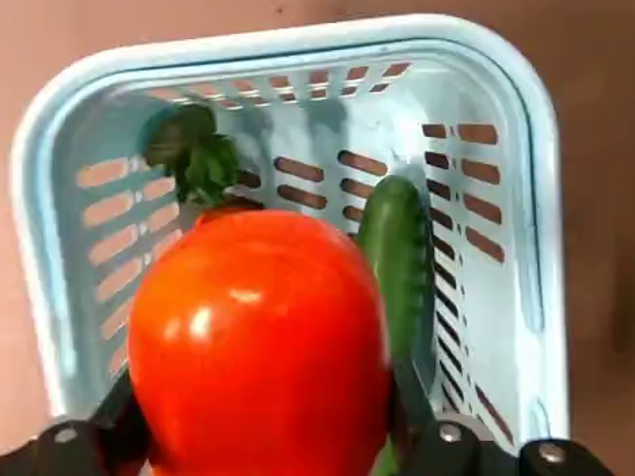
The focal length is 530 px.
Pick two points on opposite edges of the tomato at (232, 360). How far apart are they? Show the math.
Real size ≈ 6.3 cm
Endpoints: (129, 360), (388, 360)
Apparent size = 388 - 129 = 259 px
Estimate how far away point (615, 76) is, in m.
0.329
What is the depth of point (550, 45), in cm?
32.6
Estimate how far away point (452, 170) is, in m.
0.271
